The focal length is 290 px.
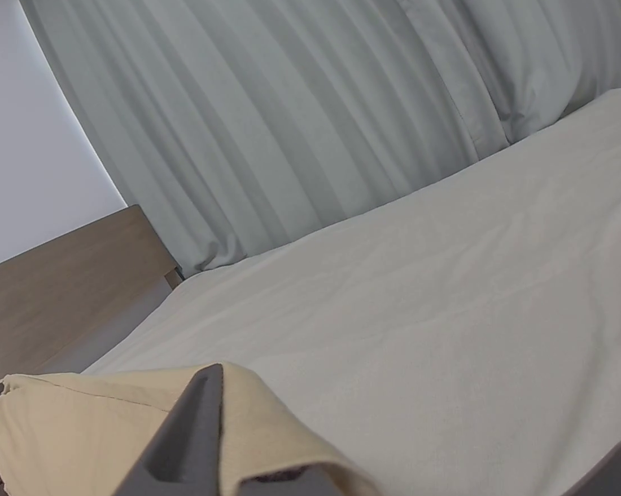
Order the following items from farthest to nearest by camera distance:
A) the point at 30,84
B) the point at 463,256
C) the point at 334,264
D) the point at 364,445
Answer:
the point at 30,84
the point at 334,264
the point at 463,256
the point at 364,445

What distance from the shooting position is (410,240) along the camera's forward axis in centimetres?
69.4

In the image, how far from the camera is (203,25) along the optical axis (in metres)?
0.90

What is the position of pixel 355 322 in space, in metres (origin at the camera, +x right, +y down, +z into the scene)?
(0.079, 0.126, 0.513)

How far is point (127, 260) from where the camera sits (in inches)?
44.75

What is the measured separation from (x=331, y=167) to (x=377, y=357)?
2.569 feet

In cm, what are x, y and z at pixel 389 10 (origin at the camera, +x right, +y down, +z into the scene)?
(30.4, -74.2, 78.6)

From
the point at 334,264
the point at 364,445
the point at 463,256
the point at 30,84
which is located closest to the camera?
the point at 364,445

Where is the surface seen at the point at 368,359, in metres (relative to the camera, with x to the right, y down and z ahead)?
(0.086, 0.156, 0.414)

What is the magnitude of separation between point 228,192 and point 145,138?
1.532ft

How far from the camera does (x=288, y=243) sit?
48.66 inches

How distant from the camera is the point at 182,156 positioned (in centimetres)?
115.9

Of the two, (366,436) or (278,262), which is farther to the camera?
(278,262)

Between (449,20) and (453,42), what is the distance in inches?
2.69

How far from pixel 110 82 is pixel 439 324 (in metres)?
1.51

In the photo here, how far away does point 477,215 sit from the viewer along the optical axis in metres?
0.62

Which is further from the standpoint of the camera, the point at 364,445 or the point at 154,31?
the point at 154,31

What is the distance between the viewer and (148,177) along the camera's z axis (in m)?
1.19

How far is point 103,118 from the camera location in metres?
1.08

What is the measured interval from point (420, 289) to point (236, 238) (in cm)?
95.9

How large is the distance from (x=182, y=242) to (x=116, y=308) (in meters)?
0.43

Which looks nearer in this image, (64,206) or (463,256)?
(463,256)

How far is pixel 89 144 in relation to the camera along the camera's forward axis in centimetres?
118.1
